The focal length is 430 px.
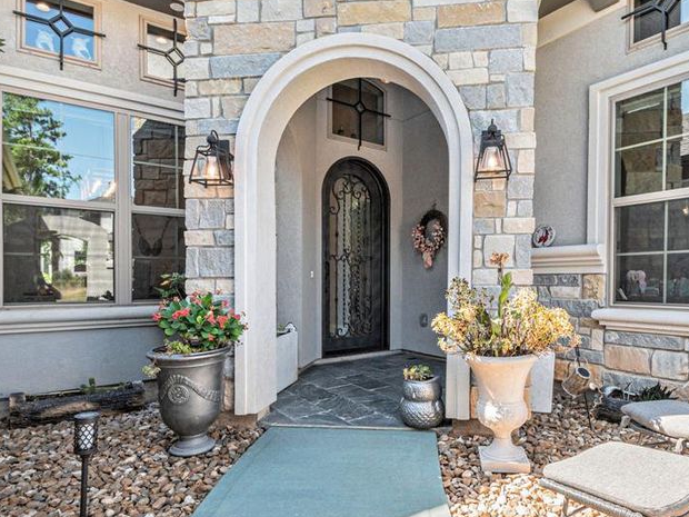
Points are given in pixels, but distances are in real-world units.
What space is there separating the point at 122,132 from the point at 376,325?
11.6 feet

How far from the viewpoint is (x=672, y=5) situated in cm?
332

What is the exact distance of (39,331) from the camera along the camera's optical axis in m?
3.93

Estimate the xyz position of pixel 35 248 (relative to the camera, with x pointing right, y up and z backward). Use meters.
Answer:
(-2.63, 0.07, -4.03)

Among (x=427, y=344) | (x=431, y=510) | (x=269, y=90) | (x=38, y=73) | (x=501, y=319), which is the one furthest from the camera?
(x=427, y=344)

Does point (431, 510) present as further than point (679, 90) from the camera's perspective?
No

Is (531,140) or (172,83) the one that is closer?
(531,140)

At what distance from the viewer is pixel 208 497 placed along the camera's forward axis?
2279 millimetres

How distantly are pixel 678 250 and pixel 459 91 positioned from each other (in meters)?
2.25

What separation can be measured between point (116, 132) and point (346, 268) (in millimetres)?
2777

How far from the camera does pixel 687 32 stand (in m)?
3.22

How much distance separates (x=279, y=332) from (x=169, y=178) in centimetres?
191

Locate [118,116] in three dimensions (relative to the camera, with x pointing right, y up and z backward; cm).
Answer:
(-205, 130, -431)

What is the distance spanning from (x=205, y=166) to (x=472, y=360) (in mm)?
2221

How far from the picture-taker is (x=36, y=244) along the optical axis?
159 inches

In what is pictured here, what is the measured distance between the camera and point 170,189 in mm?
4537

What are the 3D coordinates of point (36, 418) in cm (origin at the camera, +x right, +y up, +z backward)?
(-235, -125, -353)

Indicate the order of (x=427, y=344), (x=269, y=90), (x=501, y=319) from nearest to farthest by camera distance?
(x=501, y=319) < (x=269, y=90) < (x=427, y=344)

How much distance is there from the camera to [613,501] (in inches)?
54.8

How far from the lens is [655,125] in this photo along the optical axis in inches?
137

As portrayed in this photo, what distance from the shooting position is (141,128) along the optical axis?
4419 mm

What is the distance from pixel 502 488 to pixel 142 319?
350 centimetres
